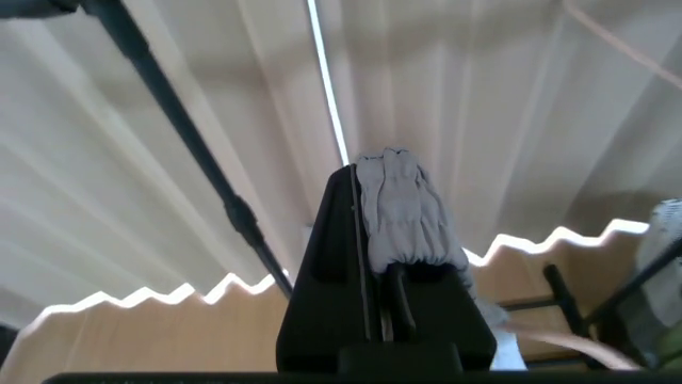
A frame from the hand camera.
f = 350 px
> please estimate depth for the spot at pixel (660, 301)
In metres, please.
0.714 metres
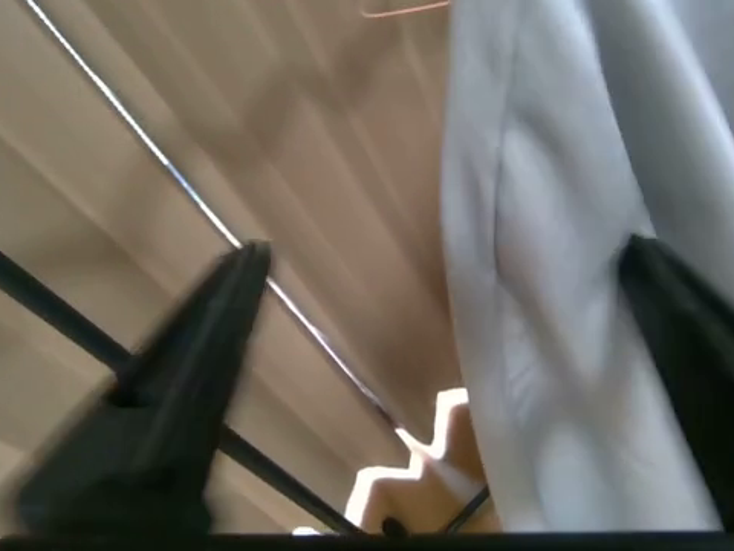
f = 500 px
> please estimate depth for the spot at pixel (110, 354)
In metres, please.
0.412 metres
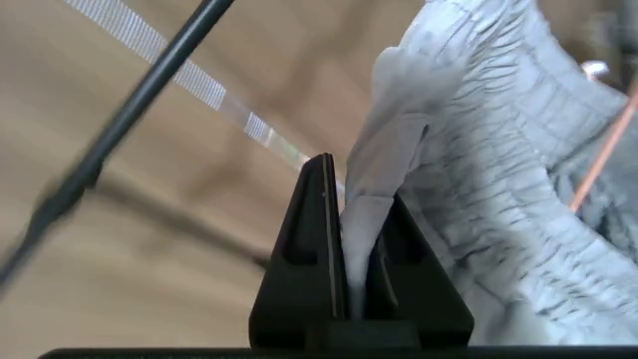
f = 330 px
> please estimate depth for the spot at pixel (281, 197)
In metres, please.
0.803 metres
